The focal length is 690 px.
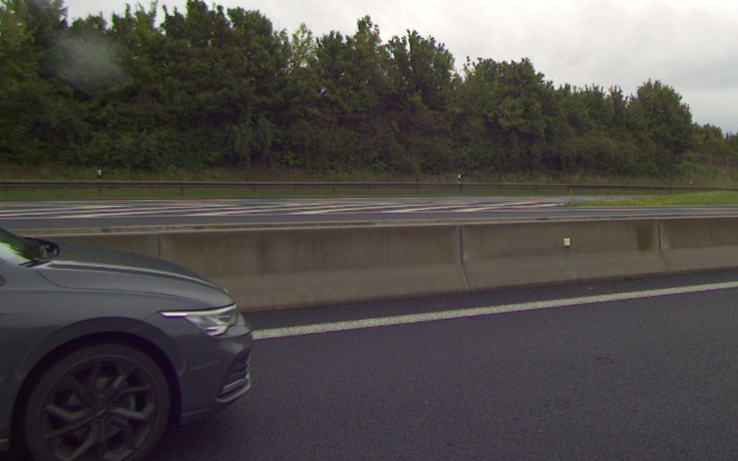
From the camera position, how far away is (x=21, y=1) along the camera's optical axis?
3906cm

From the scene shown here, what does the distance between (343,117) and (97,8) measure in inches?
666

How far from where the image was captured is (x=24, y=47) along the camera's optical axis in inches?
1533

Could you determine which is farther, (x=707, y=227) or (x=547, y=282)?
(x=707, y=227)

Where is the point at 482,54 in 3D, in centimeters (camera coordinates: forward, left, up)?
(5982, -1014, 1504)

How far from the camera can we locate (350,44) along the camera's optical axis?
162 ft

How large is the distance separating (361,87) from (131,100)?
52.5 feet

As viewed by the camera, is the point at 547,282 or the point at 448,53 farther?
the point at 448,53

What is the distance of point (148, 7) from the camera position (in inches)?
1758

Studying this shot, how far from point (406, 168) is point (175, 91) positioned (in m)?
18.1

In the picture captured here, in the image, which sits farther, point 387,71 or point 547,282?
point 387,71

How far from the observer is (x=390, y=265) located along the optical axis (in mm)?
7996

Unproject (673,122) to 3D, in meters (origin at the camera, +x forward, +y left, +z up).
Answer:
(71.81, -33.07, 11.11)

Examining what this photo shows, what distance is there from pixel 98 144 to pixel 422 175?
22.5 metres

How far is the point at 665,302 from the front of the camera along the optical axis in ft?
24.9

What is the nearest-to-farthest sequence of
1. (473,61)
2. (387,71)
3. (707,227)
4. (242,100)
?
1. (707,227)
2. (242,100)
3. (387,71)
4. (473,61)

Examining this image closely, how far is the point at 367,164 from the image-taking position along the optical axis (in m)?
49.2

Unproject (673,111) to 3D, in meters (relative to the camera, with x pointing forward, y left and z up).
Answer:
(71.92, -33.17, 12.35)

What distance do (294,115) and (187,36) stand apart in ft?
29.0

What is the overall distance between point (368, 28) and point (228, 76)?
1377cm

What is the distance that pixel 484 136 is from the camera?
56.6 m

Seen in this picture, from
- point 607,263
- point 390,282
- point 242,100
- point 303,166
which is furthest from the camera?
point 303,166

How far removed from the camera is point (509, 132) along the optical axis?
188ft
